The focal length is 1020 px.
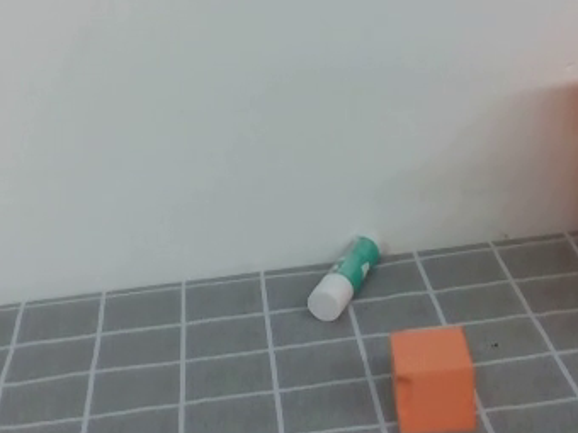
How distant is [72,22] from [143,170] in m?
0.098

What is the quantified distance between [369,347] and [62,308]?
0.203 meters

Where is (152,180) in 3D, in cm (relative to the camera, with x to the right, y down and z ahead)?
(-8.3, -2.2, 62.8)

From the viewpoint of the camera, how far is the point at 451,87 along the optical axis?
2.013ft

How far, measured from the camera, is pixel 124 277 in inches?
25.89

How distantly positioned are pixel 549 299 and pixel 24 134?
1.054ft

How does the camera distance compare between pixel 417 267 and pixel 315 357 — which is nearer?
pixel 315 357

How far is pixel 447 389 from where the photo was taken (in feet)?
1.578

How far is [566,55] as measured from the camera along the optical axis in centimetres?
61.0

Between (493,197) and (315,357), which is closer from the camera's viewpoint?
(315,357)

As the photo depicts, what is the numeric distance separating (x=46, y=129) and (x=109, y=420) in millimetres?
180

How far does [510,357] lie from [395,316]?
0.077m

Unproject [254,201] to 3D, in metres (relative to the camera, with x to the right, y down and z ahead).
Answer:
(-0.022, -0.010, 0.640)

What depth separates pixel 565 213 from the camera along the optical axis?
0.661m

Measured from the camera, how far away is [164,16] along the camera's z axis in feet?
1.906

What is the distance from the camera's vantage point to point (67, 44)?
0.585 m

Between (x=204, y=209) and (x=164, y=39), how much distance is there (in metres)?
0.112

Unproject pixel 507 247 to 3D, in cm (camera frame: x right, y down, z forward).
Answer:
(14.0, 2.0, 65.6)

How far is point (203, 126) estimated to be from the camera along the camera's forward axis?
613mm

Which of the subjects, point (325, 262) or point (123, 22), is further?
point (325, 262)

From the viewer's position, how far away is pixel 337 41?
59.5 centimetres
